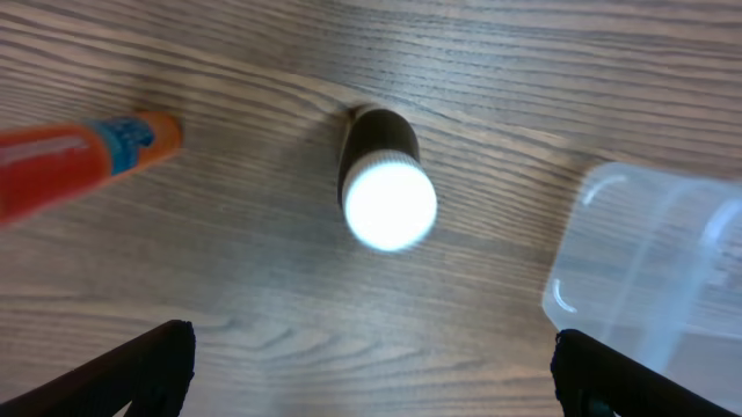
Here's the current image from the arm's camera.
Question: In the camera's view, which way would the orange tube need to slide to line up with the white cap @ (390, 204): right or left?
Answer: Right.

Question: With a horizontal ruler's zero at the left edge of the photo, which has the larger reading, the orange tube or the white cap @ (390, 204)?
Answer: The white cap.

